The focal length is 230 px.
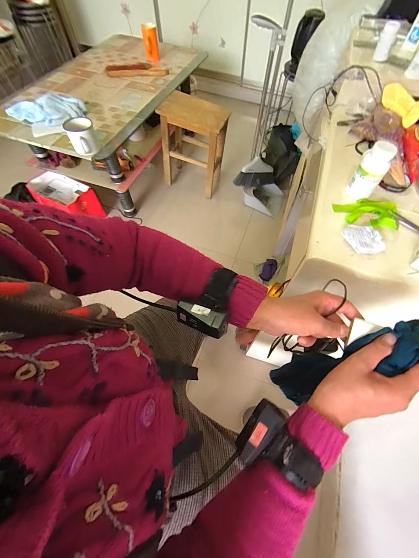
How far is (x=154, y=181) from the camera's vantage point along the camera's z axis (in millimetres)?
1656

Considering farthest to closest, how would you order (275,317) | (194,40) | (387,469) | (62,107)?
1. (194,40)
2. (62,107)
3. (387,469)
4. (275,317)

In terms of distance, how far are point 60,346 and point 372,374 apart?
317 millimetres

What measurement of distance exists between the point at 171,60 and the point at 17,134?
1050mm

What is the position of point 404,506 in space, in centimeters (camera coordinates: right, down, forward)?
(52.7, 61.3, 56.7)

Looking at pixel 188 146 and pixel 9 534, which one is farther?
pixel 188 146

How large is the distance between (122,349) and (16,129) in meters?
1.407

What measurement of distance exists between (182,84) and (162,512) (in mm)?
1815

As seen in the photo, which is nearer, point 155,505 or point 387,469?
point 155,505

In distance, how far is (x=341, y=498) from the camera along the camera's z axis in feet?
2.322

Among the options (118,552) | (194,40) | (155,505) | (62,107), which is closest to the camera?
(118,552)

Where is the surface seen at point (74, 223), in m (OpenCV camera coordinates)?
(-0.134, -0.056, 0.252)

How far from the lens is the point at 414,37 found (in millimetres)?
676

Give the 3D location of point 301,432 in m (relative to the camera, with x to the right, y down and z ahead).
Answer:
(0.107, 0.176, 0.255)

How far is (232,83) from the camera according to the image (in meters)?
2.271

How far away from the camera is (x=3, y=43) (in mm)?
1775

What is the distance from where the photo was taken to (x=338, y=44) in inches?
36.17

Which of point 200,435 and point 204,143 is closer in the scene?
point 200,435

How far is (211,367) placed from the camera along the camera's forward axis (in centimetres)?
105.6

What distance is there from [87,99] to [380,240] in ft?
5.226

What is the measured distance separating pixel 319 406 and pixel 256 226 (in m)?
1.448

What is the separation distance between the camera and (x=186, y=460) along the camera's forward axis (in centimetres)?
42.1

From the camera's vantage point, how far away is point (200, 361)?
42.22 inches
